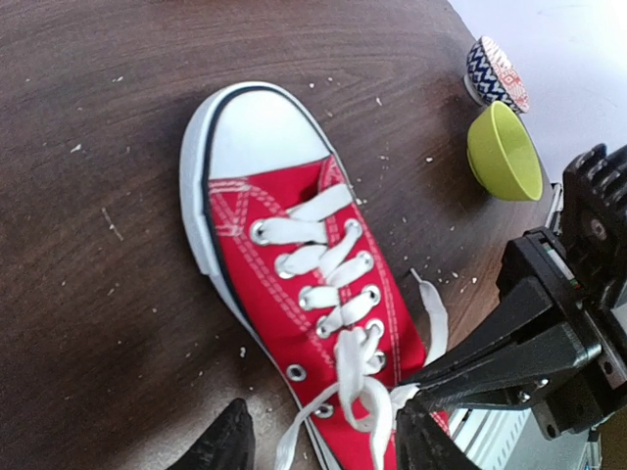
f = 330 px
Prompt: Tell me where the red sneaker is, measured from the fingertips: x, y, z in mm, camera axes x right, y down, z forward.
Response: [-17, -55, 35]

